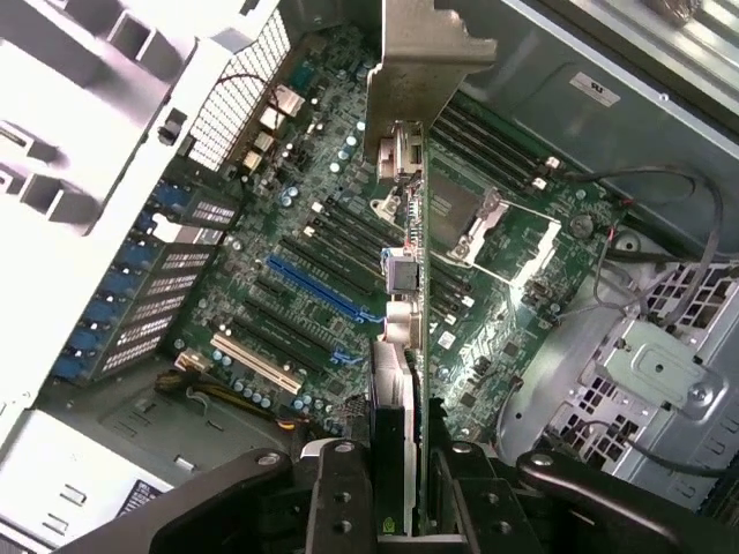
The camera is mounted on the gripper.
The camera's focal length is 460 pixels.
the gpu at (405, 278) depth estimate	13.6 cm
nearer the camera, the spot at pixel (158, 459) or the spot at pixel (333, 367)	the spot at pixel (158, 459)
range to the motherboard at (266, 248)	39.2 cm
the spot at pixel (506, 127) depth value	38.9 cm
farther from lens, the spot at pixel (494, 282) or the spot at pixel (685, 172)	the spot at pixel (494, 282)
